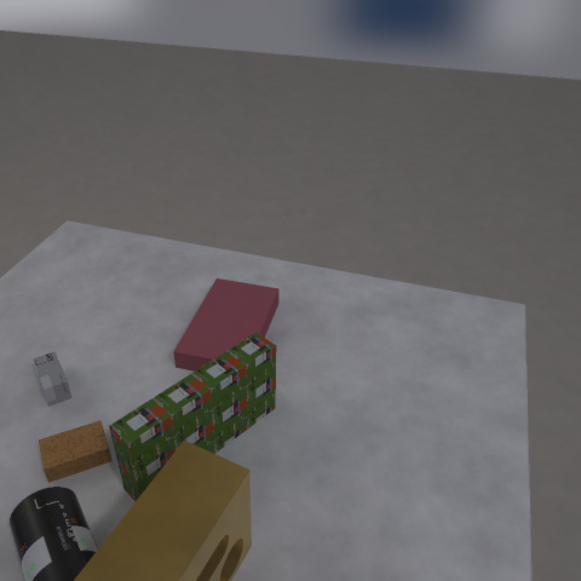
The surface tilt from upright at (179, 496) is 90 degrees.
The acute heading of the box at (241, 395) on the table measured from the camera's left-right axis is 46 degrees.
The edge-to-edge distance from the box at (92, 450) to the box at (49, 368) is 7 centimeters.
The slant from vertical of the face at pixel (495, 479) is 90 degrees.
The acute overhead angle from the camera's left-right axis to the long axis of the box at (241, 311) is 76 degrees.
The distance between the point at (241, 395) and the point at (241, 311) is 20 centimeters.
